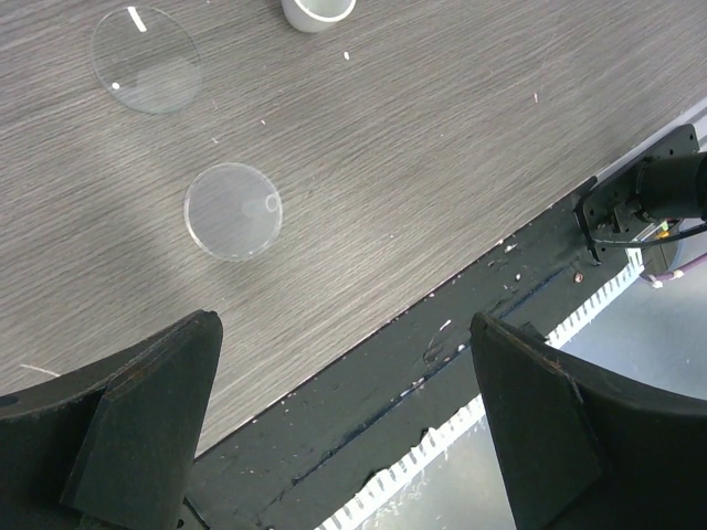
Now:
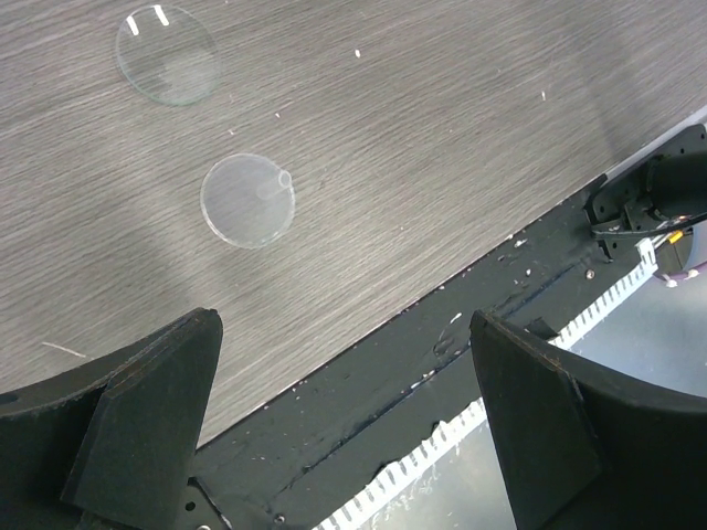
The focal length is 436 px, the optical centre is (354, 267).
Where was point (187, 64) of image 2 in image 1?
[167, 69]
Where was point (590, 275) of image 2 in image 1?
[578, 278]
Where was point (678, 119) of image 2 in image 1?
[668, 120]
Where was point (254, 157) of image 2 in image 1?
[239, 166]
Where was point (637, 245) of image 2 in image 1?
[625, 247]
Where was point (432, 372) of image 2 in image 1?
[421, 380]
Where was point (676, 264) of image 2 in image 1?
[662, 265]
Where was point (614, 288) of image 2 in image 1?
[602, 291]
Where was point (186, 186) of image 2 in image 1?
[168, 198]
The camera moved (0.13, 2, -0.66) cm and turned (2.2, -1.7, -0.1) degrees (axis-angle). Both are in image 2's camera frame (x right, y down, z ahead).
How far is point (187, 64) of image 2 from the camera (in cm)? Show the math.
Match in image 1: (167, 69)
Lens distortion: small
Without the rotation = (167, 69) rotated by (-2.2, 1.7, 0.1) degrees = (185, 91)
Shift in y = 91 - 64 = 27 px
Pixels from centre = 91 - 267 = -176 px
Depth = (focal length · move down - pixels from centre · move ahead) / shift = (436 · 2 - (-176) · (-0.66)) / 27 = (872 - 116.16) / 27 = 755.84 / 27 = 28.0 cm
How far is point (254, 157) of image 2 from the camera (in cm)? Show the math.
Match in image 1: (239, 166)
Lens distortion: small
Without the rotation = (239, 166) rotated by (-2.2, 1.7, 0.1) degrees = (254, 184)
Shift in y = 184 - 157 = 27 px
Pixels from centre = 184 - 267 = -83 px
Depth = (focal length · move down - pixels from centre · move ahead) / shift = (436 · 2 - (-83) · (-0.66)) / 27 = (872 - 54.78) / 27 = 817.22 / 27 = 30.3 cm
